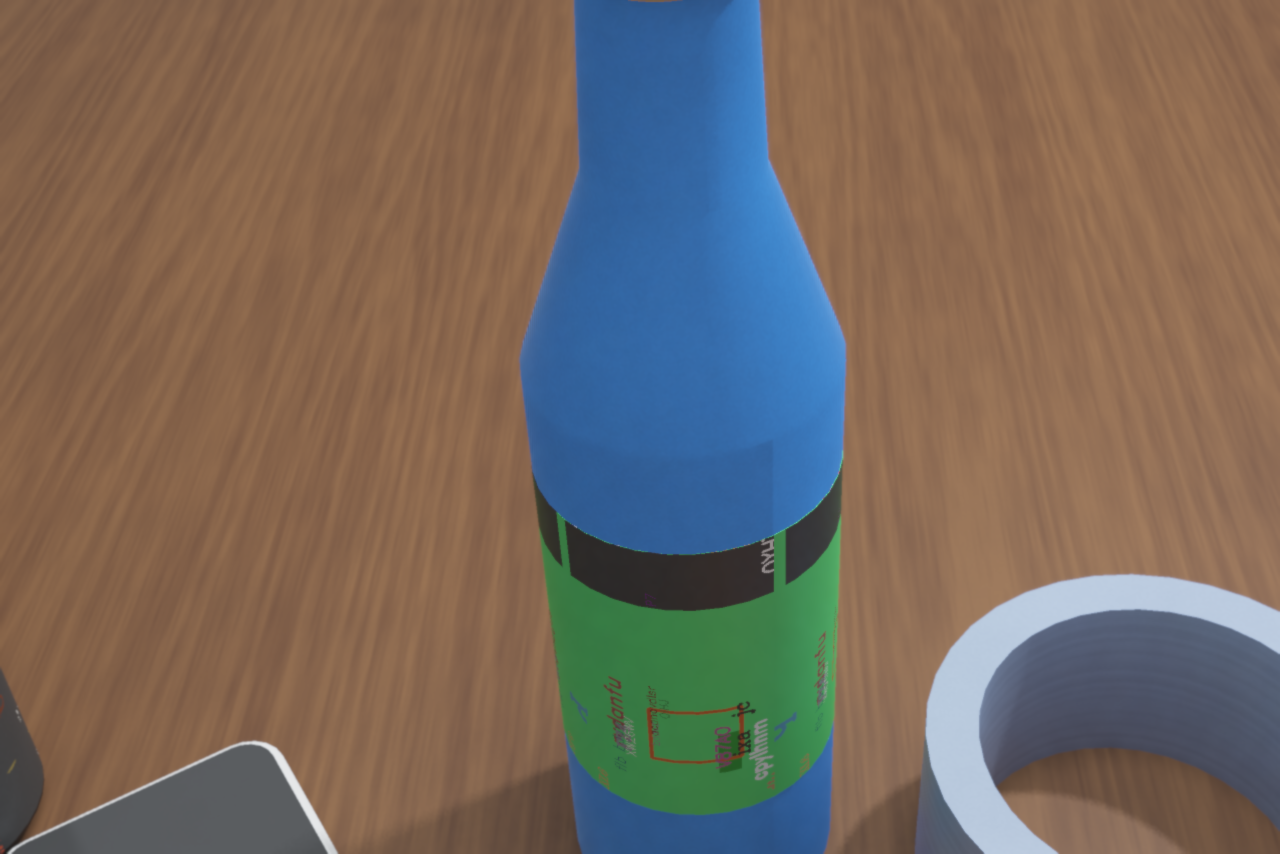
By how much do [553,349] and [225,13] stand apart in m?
0.516

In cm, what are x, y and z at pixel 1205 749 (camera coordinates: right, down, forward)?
(13.3, 7.6, 39.3)

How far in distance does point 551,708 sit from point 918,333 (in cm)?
18.9

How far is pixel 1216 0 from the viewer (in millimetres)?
705

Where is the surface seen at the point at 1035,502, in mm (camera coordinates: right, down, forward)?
(112, 21, 472)

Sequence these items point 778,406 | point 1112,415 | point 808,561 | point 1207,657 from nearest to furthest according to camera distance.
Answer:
point 778,406 < point 808,561 < point 1207,657 < point 1112,415

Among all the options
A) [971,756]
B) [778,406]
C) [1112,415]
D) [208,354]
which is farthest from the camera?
[208,354]

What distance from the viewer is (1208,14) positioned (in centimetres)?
69.6

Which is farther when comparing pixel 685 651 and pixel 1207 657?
pixel 1207 657

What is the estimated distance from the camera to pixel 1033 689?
1.255 ft

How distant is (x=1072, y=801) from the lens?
0.392 m

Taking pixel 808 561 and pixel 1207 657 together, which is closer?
pixel 808 561

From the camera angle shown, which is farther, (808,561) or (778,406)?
(808,561)

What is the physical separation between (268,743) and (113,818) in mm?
42

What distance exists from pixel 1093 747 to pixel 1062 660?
36 millimetres

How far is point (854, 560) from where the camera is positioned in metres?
0.458

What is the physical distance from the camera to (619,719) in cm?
33.3

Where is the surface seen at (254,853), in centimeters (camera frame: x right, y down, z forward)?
(-8.9, 9.8, 38.3)

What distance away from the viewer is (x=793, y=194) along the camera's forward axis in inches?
23.79

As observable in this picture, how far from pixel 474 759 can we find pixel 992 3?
17.52 inches

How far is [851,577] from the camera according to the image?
0.453 metres

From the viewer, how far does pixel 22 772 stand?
393 mm
